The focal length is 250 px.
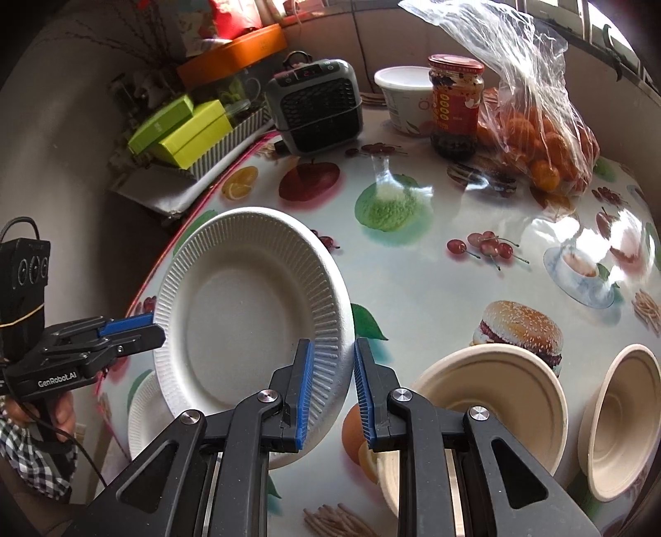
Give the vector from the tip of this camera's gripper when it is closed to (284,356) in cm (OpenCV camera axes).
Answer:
(-2.8, 0.8, 1.3)

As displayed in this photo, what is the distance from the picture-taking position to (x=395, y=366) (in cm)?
18.5

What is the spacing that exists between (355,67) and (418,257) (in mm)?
523

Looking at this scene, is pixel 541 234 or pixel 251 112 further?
pixel 251 112

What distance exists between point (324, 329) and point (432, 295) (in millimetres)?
120

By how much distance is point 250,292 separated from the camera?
15.9 centimetres

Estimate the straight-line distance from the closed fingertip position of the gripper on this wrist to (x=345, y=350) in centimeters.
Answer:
1.6

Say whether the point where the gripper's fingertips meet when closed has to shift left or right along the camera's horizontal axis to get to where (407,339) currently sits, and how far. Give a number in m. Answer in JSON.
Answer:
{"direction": "right", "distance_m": 0.061}

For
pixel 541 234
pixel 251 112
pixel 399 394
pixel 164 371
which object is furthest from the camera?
pixel 251 112

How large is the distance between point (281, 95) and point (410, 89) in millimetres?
160

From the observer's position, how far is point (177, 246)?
0.327 m

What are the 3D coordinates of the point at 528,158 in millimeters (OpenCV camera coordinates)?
(241, -148, 211)

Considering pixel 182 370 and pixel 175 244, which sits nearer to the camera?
pixel 182 370

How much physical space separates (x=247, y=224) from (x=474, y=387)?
0.191m

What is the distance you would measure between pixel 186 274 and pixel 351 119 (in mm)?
280

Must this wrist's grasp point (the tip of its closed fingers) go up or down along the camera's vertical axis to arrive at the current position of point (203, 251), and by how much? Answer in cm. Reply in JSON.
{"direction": "up", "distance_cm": 5.8}

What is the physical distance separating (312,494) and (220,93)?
77.0 centimetres

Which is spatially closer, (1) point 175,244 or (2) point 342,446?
(2) point 342,446

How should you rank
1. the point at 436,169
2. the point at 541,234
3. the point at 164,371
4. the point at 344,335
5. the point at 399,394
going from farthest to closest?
1. the point at 436,169
2. the point at 541,234
3. the point at 164,371
4. the point at 344,335
5. the point at 399,394

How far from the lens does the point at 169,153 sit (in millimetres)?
376

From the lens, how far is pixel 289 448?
64 millimetres

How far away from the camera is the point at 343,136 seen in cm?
31.5

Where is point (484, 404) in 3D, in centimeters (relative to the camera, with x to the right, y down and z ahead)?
(11.6, 9.3, 14.9)

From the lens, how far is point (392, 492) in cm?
10.3

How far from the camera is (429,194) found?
0.256 metres

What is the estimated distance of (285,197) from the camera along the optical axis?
12.22 inches

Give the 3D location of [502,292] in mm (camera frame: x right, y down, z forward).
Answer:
(153, 10, 186)
